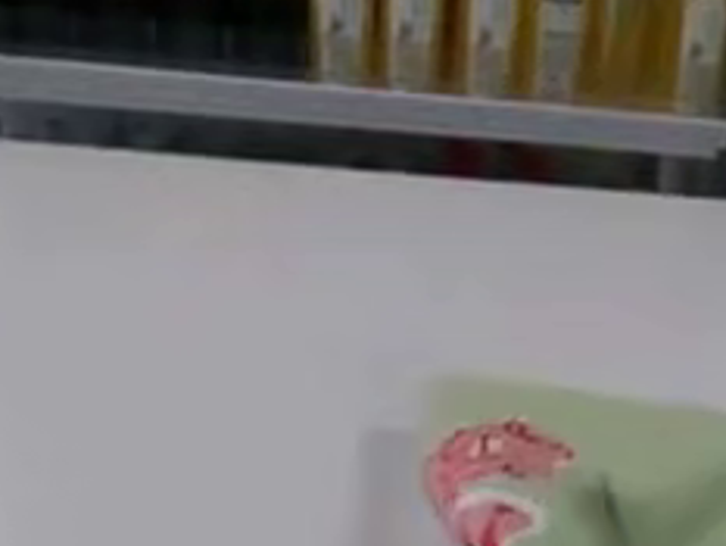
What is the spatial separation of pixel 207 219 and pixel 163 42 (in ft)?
2.18

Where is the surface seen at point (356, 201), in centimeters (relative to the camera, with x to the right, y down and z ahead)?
(-0.1, -3.2, 49.1)

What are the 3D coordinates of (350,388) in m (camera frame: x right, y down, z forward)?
(-0.003, 0.037, 0.330)

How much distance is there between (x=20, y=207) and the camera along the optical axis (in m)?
0.46

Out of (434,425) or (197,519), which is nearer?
(197,519)

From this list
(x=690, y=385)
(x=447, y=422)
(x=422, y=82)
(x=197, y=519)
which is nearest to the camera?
(x=197, y=519)

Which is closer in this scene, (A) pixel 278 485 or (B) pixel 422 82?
(A) pixel 278 485

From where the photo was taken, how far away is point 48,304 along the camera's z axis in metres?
0.38

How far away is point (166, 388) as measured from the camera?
32.4 centimetres

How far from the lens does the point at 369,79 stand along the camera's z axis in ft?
3.52

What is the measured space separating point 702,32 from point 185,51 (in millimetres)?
517

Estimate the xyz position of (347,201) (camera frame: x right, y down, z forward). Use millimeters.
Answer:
(-6, -32, 491)

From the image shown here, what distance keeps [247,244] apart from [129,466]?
163 mm

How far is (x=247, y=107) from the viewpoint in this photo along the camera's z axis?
1062 millimetres

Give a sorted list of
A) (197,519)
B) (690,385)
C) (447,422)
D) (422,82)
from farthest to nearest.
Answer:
(422,82)
(690,385)
(447,422)
(197,519)

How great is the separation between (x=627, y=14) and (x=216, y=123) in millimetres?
519

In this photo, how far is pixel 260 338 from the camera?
35.9cm

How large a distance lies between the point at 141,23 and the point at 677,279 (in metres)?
0.76

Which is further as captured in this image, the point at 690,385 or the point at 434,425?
the point at 690,385

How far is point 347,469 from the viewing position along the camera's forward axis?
0.945 ft

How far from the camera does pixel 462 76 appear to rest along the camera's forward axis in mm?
1066

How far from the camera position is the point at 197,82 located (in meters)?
1.05

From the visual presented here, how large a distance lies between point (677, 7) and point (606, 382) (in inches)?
31.19
